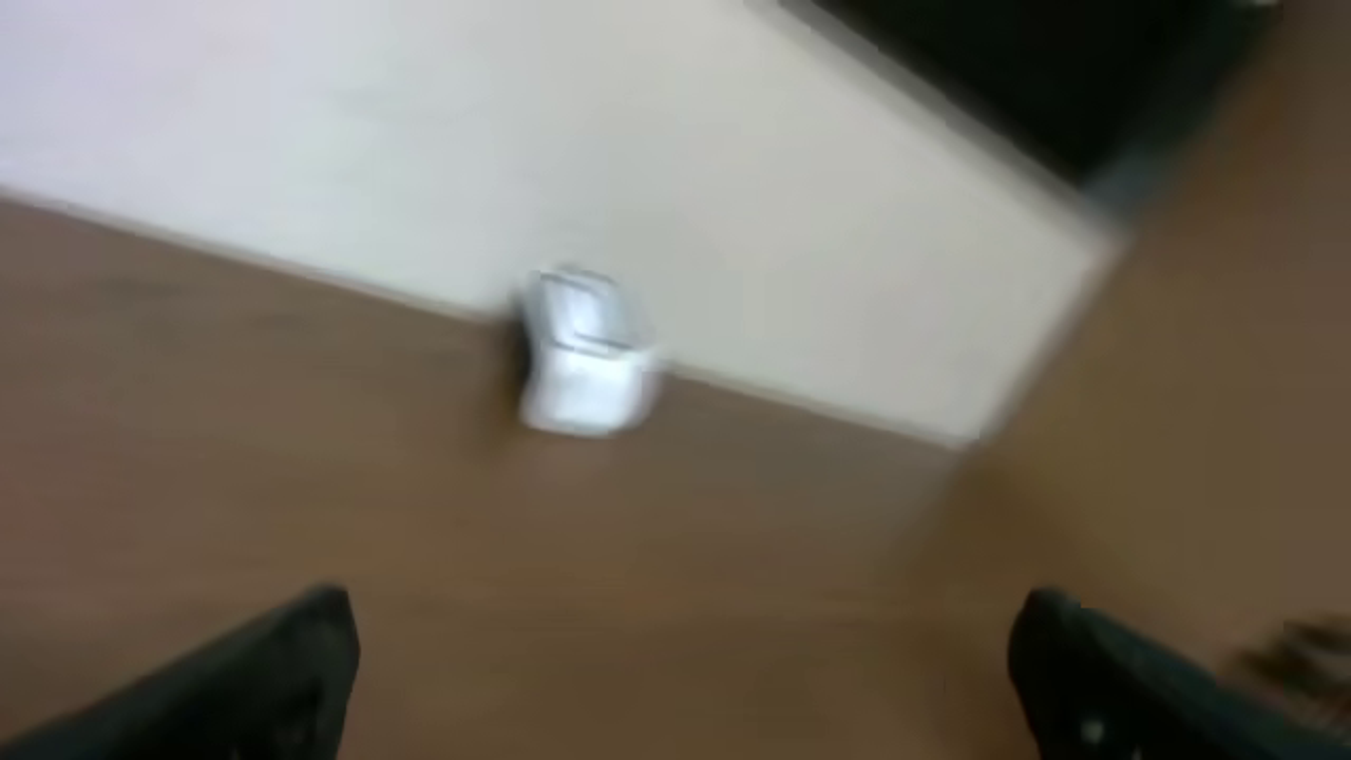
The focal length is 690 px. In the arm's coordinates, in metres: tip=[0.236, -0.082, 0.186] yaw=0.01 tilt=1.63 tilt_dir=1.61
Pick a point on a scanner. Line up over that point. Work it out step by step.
Scanner: at (581, 355)
Where the gripper would land: below the picture
Offset right in the picture ≈ -0.015 m
Offset up in the picture ≈ 0.391 m
Picture right, in the arm's axes = (cos(yaw), sin(yaw)) = (cos(0.01), sin(0.01)) = (1.000, 0.010)
Picture up, in the arm's axes = (-sin(yaw), cos(yaw)) = (-0.010, 1.000)
Move = offset right × picture right + offset up × picture up = -0.015 × (1.000, 0.010) + 0.391 × (-0.010, 1.000) = (-0.019, 0.391) m
Goal = tip + move = (0.236, -0.082) + (-0.019, 0.391) = (0.217, 0.309) m
Distance to move = √((-0.019)² + 0.391²) = 0.391 m
Lined up already (within 0.02 m)? 0.391 ≥ 0.02, so no
